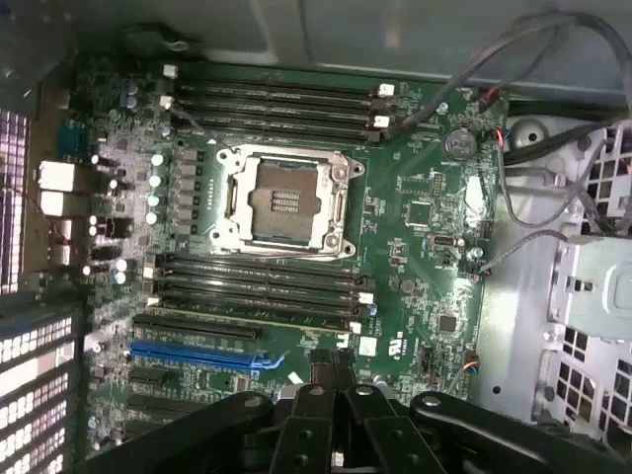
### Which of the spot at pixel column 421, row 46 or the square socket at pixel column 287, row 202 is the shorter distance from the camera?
the spot at pixel column 421, row 46

